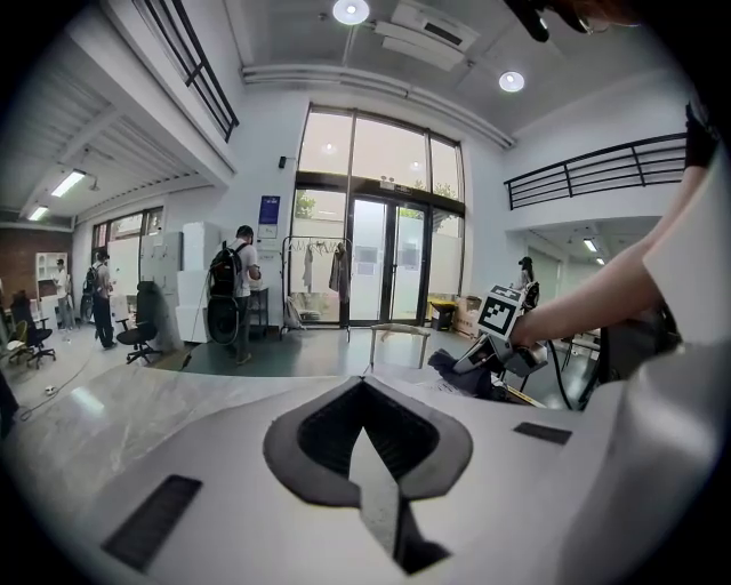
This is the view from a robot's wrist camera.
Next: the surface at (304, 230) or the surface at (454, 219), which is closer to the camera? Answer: Pretty sure it's the surface at (304, 230).
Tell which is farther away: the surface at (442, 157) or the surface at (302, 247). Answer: The surface at (442, 157) is the more distant one.
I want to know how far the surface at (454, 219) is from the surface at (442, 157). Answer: Best guess: 4.8 ft.
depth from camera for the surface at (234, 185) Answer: 6.8 ft, roughly.
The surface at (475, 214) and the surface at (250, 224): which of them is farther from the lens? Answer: The surface at (475, 214) is the farther one.
